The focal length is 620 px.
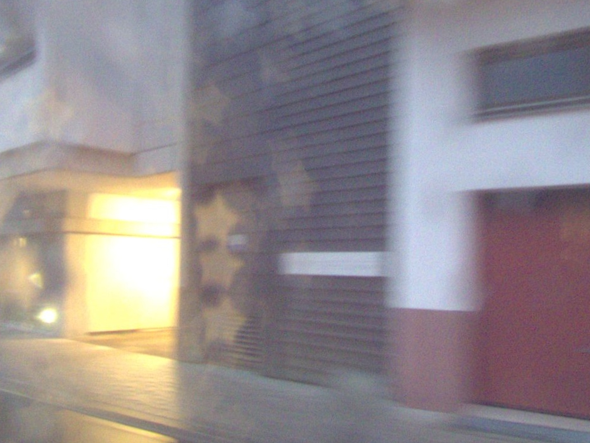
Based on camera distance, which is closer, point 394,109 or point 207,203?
point 394,109

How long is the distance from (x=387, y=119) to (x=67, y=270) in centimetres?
840

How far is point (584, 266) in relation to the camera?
6.02 m

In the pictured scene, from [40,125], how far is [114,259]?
4442 millimetres

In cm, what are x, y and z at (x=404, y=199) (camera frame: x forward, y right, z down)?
(675, 115, -22)

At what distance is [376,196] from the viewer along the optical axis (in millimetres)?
7235

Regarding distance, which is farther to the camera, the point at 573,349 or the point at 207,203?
the point at 207,203

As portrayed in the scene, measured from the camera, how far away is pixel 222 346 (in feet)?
30.9

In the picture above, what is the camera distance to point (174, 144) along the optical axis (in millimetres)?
10316

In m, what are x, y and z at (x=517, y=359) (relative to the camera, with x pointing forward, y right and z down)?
(6.22, 2.18, 1.32)

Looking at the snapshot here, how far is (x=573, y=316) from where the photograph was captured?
19.7ft

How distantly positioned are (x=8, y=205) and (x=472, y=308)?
12.8m

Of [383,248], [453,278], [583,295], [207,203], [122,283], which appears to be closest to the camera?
[583,295]

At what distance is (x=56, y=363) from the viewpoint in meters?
12.7

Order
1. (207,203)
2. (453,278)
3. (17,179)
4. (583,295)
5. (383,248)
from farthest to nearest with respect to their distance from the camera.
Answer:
(17,179), (207,203), (383,248), (453,278), (583,295)

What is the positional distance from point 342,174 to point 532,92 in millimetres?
2361

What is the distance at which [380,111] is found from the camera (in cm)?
734

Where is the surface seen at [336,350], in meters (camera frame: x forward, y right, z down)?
(7.51, 0.50, 1.51)

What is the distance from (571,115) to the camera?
5.89 m

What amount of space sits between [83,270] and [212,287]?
494 centimetres

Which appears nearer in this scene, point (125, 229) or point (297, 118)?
point (297, 118)

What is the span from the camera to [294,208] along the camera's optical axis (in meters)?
8.17

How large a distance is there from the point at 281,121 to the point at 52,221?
7048 mm
